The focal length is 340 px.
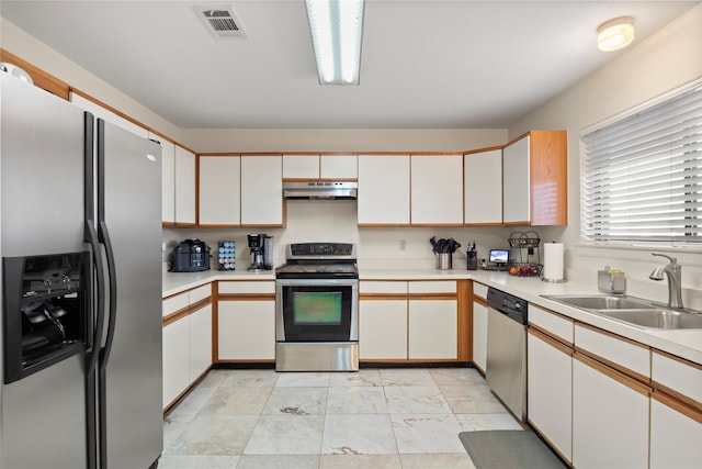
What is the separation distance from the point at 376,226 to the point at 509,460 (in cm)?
233

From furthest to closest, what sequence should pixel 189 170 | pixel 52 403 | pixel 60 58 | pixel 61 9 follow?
pixel 189 170 → pixel 60 58 → pixel 61 9 → pixel 52 403

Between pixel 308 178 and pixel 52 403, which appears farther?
pixel 308 178

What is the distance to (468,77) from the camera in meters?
2.56

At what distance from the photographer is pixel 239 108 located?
10.5 ft

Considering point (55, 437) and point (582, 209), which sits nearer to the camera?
point (55, 437)

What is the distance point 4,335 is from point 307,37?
195 cm

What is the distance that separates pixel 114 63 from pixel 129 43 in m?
0.36

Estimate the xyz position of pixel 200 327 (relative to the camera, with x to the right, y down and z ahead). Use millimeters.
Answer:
(-1279, 791, 2912)

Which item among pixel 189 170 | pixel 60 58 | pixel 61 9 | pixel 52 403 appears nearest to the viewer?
pixel 52 403

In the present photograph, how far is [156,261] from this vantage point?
1.80 metres

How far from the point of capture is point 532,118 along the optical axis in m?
3.34

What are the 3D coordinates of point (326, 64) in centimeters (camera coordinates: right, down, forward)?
(-16, -109, 220)

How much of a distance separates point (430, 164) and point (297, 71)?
1.68m

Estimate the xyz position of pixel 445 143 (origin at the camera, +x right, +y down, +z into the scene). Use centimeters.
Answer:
(107, -103, 388)

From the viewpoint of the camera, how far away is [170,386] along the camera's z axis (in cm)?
239

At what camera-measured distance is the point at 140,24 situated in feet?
6.30

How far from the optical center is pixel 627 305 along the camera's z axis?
201 centimetres

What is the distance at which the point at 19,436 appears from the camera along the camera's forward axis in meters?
1.08

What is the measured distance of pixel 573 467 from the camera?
175 centimetres

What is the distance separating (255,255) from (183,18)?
7.42 ft

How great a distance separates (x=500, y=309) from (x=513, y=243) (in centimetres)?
93

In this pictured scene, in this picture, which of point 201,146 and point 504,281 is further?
point 201,146
